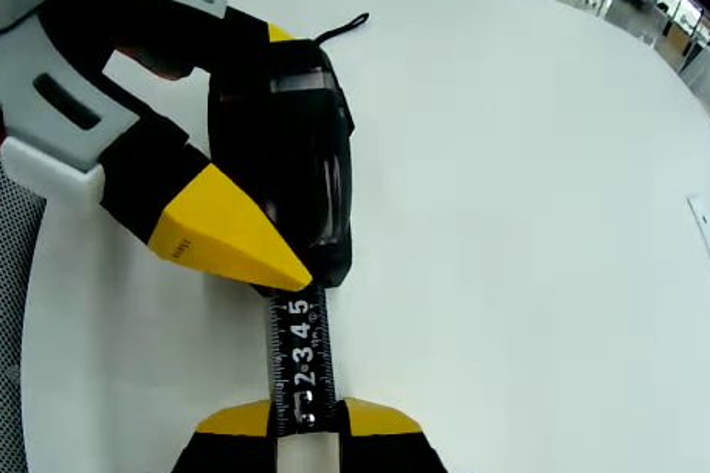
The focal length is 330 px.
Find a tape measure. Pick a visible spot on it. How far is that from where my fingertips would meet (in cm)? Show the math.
Where the fingertips would meet: pixel (321, 397), depth ≈ 12.5 cm
Tape measure: pixel (301, 371), depth ≈ 11.6 cm
Forward = object depth − fingertip depth = 11.6 − 12.5 = -0.9 cm
Right of the fingertips ≈ -0.8 cm
Down from the fingertips ≈ -1.6 cm
Straight-line distance = √(forward² + right² + down²) = √((-0.9)² + (-0.8)² + (-1.6)²) = 2.0 cm
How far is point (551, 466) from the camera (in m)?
0.100
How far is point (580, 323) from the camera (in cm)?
12.9
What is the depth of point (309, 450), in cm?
11.6
